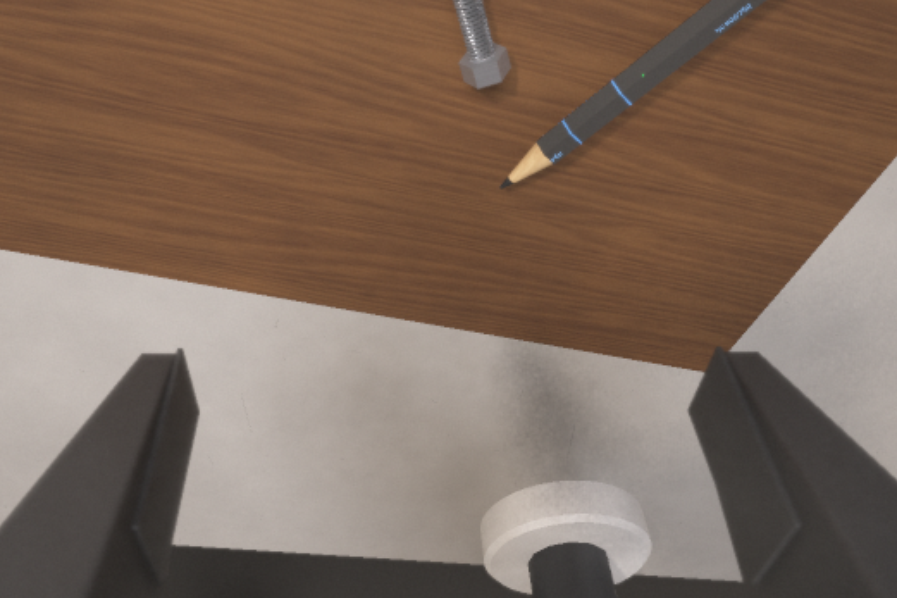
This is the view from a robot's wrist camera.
**Quick one: lateral offset from the jaws to the pencil, in cm?**
Should be 8.8 cm to the right.

**To grab the bolt, do I steer left or right?**
That's right.

**how far forward must the claw go to be level with the pencil
(in cm)**
13.2 cm in the pointing direction.

**I need to know whether point (636, 131) is less than 10 cm from the hand's fingertips.**
No

**left or right for point (508, 19)**
Right, no doubt.

